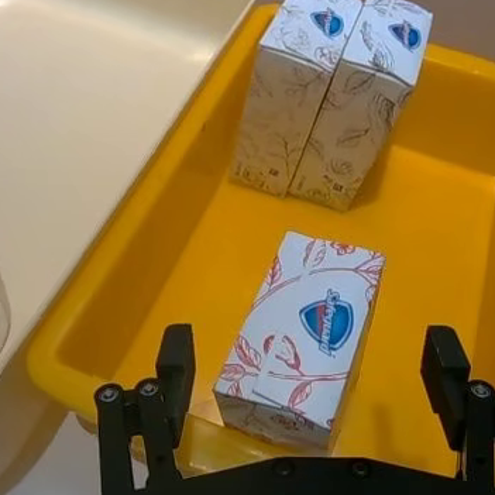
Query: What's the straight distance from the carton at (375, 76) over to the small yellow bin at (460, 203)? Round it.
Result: 5 inches
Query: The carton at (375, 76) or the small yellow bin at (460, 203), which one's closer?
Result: The carton
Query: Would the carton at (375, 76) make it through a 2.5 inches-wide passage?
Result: Yes
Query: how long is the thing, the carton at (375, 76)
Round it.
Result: 4 inches
